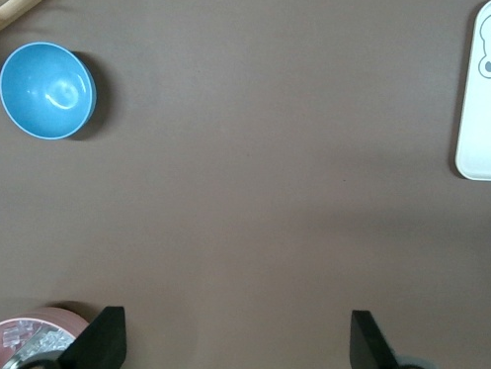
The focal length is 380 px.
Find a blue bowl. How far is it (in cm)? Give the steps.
Location: (45, 85)
Edge pixels: (14, 122), (77, 59)
Size in the image = sqrt((77 - 14)^2 + (122 - 59)^2) = 89 px
True size: about 13.3 cm
Distance from the camera = focal length * true size / size in the image = 380 * 13.3 / 89 = 56.8 cm
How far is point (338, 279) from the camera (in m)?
0.64
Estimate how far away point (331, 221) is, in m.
0.62
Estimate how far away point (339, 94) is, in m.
0.58
